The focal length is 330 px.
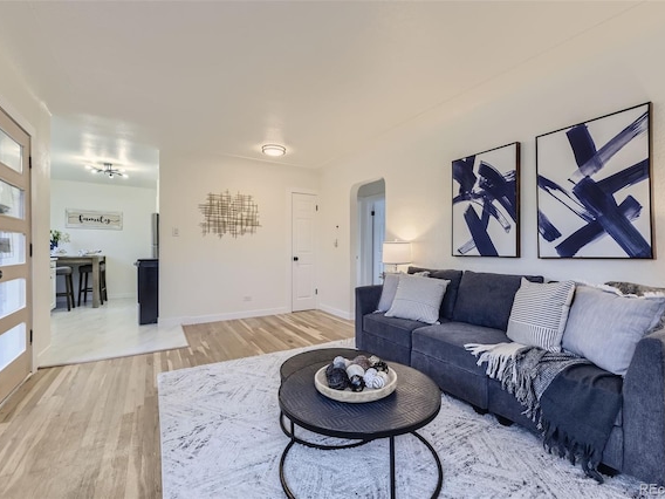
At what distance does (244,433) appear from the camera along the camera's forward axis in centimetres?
192

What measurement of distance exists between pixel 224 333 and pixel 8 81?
3036 millimetres

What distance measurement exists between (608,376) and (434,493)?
3.26 feet

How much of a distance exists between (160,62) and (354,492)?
2940mm

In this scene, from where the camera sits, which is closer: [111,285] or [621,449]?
[621,449]

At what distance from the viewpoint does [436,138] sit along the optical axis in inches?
138

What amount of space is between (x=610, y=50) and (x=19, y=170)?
4.42m

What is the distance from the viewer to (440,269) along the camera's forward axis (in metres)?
3.35

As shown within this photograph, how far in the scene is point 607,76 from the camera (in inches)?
86.6

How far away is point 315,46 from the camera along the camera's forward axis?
2.24 meters

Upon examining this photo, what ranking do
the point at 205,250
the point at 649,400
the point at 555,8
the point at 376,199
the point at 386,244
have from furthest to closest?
the point at 376,199 > the point at 205,250 > the point at 386,244 > the point at 555,8 > the point at 649,400

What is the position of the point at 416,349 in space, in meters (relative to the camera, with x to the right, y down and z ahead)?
(0.64, 0.76, 2.50)

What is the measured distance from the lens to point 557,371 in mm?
1662

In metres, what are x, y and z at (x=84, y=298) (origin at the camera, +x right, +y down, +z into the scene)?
(-4.60, 0.90, 6.31)

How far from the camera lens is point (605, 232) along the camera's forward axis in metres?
2.18

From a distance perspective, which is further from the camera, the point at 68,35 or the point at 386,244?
the point at 386,244

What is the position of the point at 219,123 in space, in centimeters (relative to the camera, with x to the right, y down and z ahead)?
(-122, -137, 364)

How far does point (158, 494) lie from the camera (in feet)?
4.80

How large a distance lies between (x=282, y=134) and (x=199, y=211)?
1.81 meters

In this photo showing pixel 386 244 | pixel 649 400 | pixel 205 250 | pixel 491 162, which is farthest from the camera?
pixel 205 250

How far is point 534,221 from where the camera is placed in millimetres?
2638

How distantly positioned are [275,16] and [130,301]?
6.32m
